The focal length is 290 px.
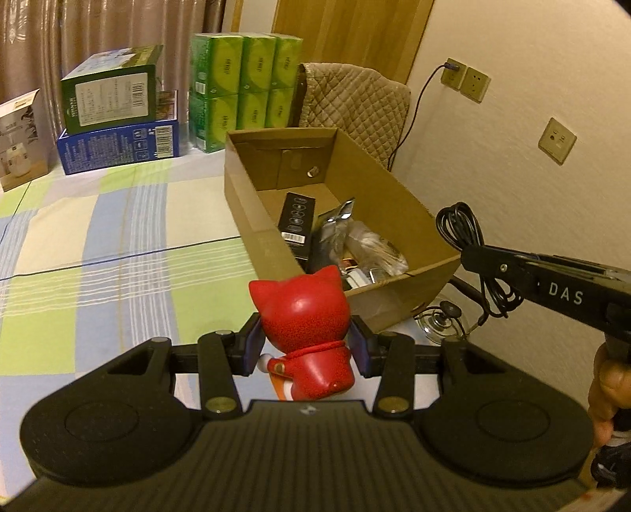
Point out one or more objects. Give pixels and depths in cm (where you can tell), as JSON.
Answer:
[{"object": "checked bedsheet", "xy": [118, 244], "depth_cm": 39.1}, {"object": "red cat figurine", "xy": [305, 327], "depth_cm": 13.0}, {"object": "white box", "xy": [19, 145]}, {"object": "open cardboard box", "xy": [252, 220], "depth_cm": 36.5}, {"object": "blue box", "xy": [117, 148], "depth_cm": 49.0}, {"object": "black carton", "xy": [296, 220], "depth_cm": 38.3}]

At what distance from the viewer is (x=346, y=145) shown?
1.644 feet

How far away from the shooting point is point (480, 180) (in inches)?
28.48

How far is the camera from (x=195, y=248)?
423 millimetres

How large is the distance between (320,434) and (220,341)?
0.06 metres

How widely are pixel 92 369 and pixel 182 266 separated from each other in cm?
19.5

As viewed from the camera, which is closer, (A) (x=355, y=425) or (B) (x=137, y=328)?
(A) (x=355, y=425)

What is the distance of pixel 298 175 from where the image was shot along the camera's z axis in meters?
0.56

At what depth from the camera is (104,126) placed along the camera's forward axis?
1.461 feet

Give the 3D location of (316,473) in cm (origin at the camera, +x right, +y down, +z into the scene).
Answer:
(0.1, 4.0, 4.1)

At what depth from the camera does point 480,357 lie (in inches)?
3.14

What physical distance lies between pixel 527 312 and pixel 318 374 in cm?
80.4

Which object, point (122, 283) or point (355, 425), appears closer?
point (355, 425)

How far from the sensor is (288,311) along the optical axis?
0.433 ft

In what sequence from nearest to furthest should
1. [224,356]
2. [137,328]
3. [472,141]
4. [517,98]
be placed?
[224,356], [137,328], [517,98], [472,141]

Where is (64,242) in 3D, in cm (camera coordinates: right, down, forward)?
(-40.1, -1.5, 36.3)

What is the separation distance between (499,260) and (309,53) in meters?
0.76

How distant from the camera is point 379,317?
332 millimetres
